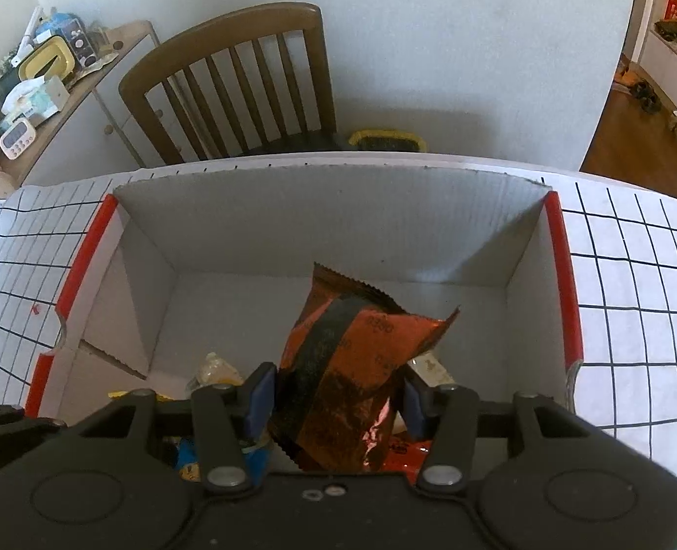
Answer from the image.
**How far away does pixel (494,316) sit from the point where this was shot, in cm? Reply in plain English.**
In camera coordinates, pixel (494,316) has a depth of 24.2 centimeters.

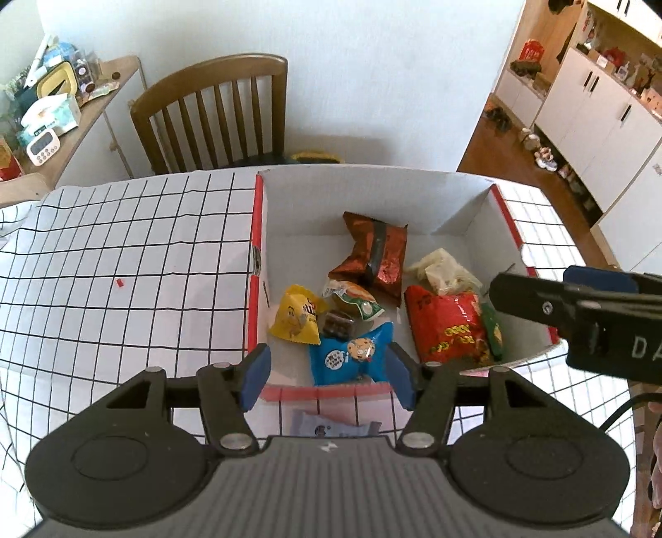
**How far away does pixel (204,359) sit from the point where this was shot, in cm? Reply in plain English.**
In camera coordinates, pixel (204,359) has a depth of 30.5 centimeters.

